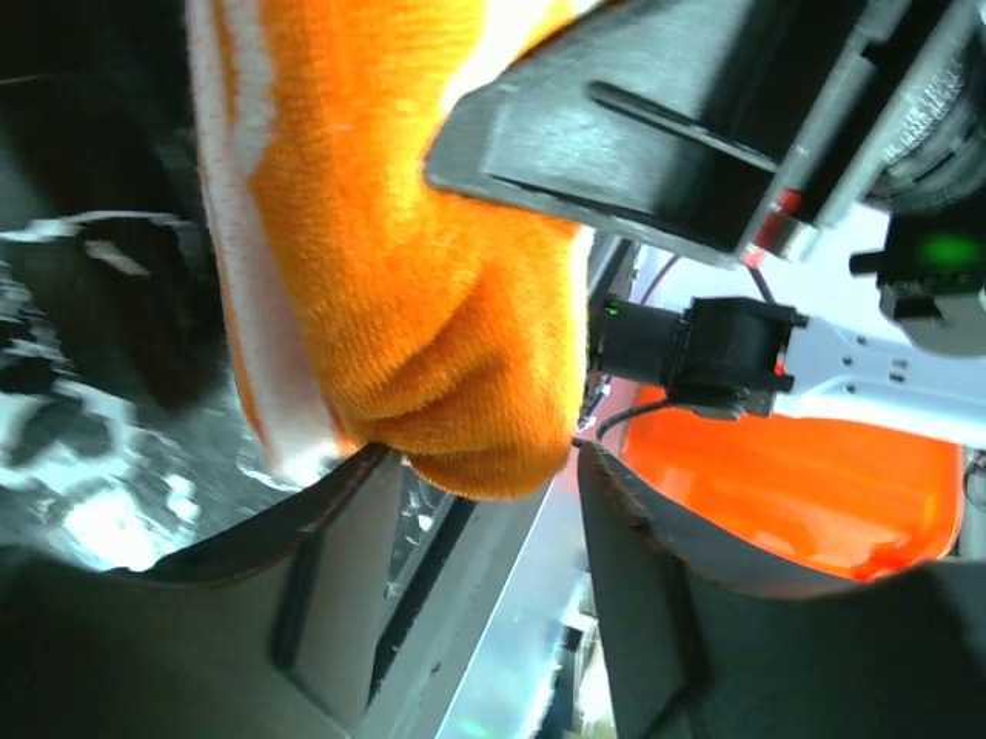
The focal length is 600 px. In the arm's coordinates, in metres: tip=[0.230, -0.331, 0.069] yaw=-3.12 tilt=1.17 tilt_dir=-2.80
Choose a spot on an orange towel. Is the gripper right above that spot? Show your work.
Orange towel: at (405, 316)
Spot straight below the gripper: (278, 389)
Offset right in the picture ≈ -0.022 m (as if seen from straight overhead; perspective puts the point's pixel right of the landing spot)
Offset up in the picture ≈ 0.046 m
Picture right, in the arm's axes = (cos(yaw), sin(yaw)) = (cos(-3.12), sin(-3.12)) = (-1.000, -0.022)
Picture up, in the arm's axes = (-sin(yaw), cos(yaw)) = (0.022, -1.000)
Move = offset right · picture right + offset up · picture up = -0.022 · (-1.000, -0.022) + 0.046 · (0.022, -1.000) = (0.023, -0.046) m
Target = tip + move = (0.230, -0.331) + (0.023, -0.046) = (0.253, -0.377) m
Length of the move = √(0.023² + (-0.046)²) = 0.051 m
Lined up (within 0.02 m)? 0.051 ≥ 0.02, so no
